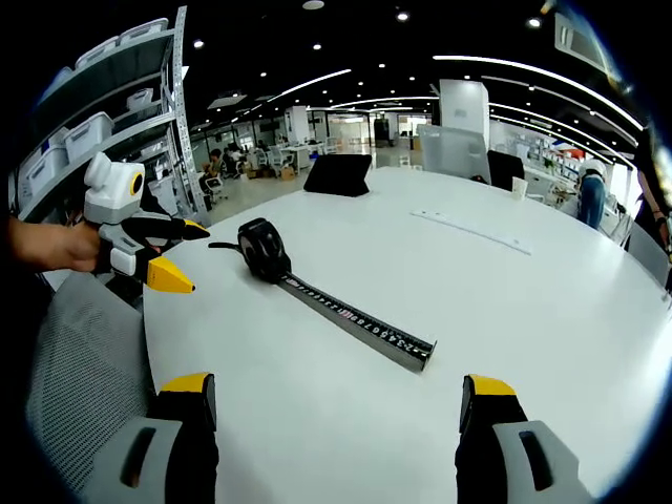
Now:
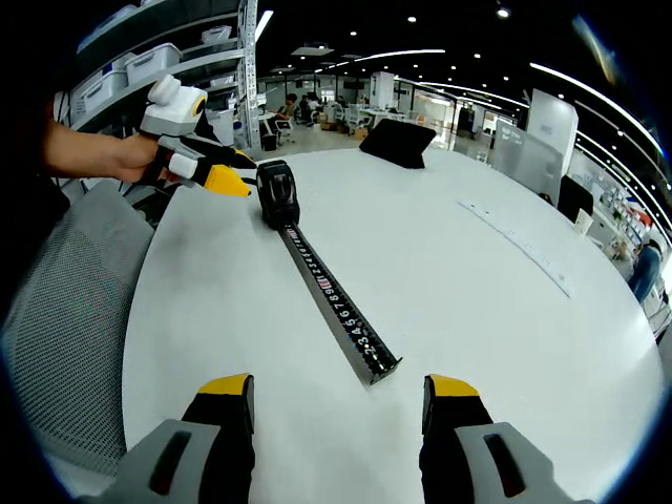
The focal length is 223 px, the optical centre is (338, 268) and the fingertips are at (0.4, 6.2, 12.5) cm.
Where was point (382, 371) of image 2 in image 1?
[426, 356]
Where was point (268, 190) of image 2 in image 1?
[259, 249]
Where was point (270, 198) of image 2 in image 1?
[262, 256]
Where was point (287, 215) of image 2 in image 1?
[281, 268]
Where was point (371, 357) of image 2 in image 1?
[413, 351]
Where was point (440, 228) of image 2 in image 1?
[408, 240]
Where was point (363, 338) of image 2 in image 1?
[400, 341]
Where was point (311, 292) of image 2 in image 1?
[337, 324]
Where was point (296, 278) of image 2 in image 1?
[316, 318]
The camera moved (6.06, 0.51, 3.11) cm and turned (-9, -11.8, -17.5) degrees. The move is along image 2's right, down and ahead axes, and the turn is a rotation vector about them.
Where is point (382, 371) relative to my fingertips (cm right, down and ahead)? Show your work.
Same point in image 1: (426, 356)
Lens distortion: large, but it has little effect on this depth
Corrected for the turn = (426, 356) rotated by (9, 11.8, 17.5) degrees = (449, 354)
Disparity in x = 449 - 382 = 67 px
Pixels from centre = 449 - 338 = 111 px
Depth = (focal length · move right - pixels from centre · move ahead) / disparity = (223 · 6.06 - 111 · 3.11) / 67 = (1351.38 - 345.21) / 67 = 1006.17 / 67 = 15.0 cm
Right of the camera ≈ 3.2 cm
Down from the camera ≈ 7.7 cm
From the fingertips = (right, down, depth) - fingertips = (3.2, 7.7, 15.0) - (0.4, 6.2, 12.5) = (2.8, 1.5, 2.5) cm
Is that point where the fingertips would close? no
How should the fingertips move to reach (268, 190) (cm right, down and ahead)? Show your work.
Same point in image 1: (259, 249)
Lens distortion: small
Corrected for the turn = (259, 249) rotated by (9, 11.8, 17.5) degrees = (320, 199)
Disparity in x = 320 - 268 = 52 px
Pixels from centre = 320 - 338 = -18 px
Depth = (focal length · move right - pixels from centre · move ahead) / disparity = (223 · 6.06 - (-18) · 3.11) / 52 = (1351.38 - (-55.98)) / 52 = 1407.36 / 52 = 27.1 cm
Right of the camera ≈ -9.3 cm
Down from the camera ≈ -10.3 cm
From the fingertips = (right, down, depth) - fingertips = (-9.3, -10.3, 27.1) - (0.4, 6.2, 12.5) = (-9.7, -16.5, 14.6) cm
Is that point where the fingertips would close? no
